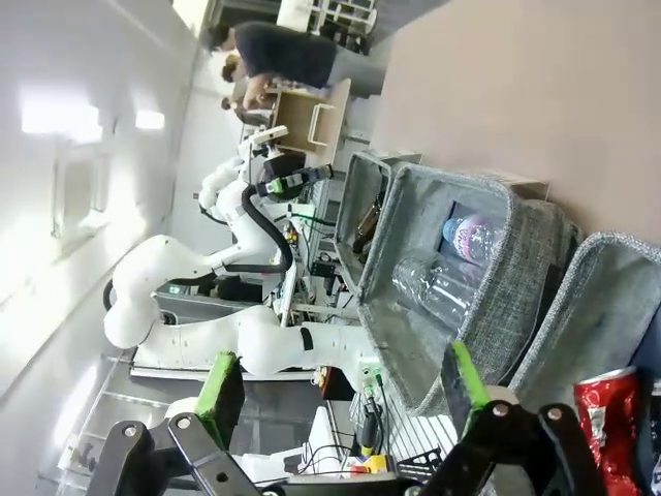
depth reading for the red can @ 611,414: 182 millimetres
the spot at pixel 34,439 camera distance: 2084 millimetres
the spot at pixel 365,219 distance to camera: 834 millimetres
